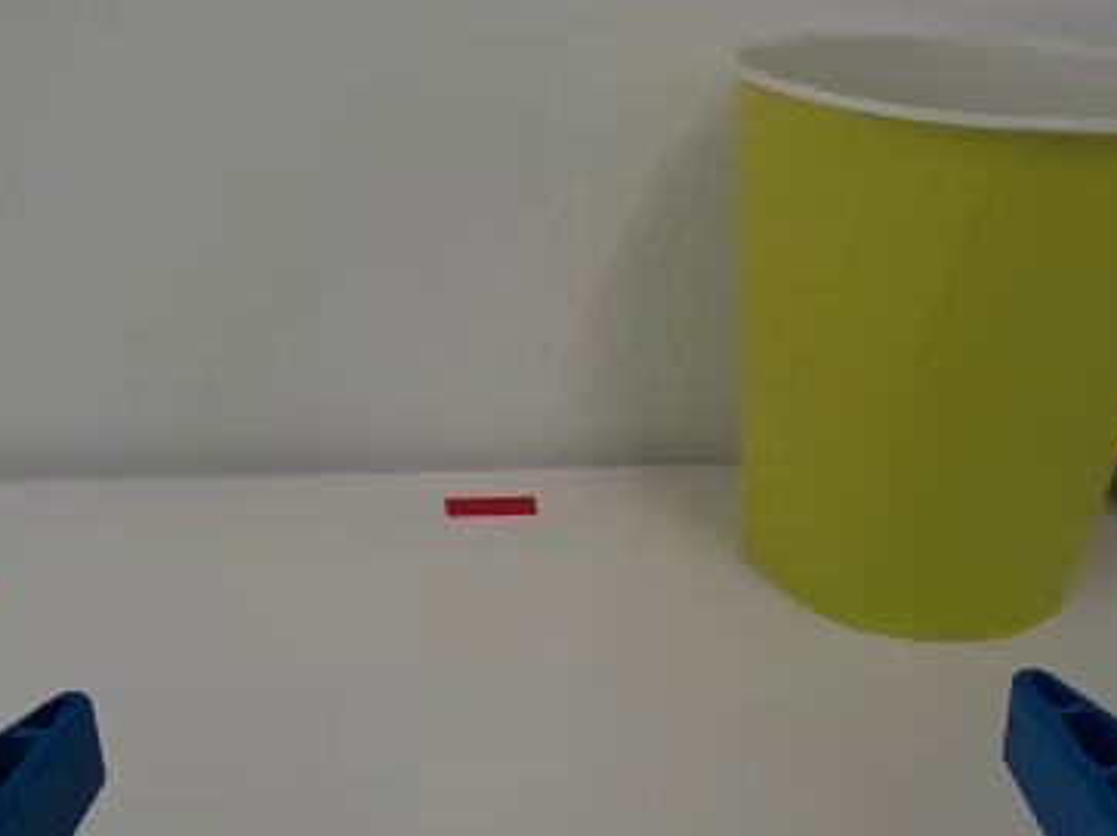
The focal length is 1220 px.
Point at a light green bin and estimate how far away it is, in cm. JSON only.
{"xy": [967, 325], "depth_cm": 44.7}
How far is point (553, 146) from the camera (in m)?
0.59
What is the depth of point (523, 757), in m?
0.45
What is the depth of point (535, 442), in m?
0.65
